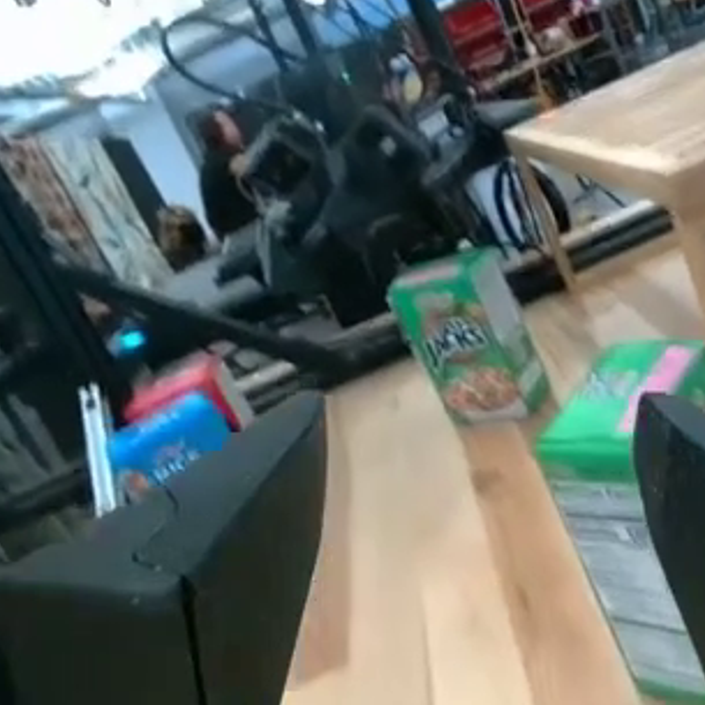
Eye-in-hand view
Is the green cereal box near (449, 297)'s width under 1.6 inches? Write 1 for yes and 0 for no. 0
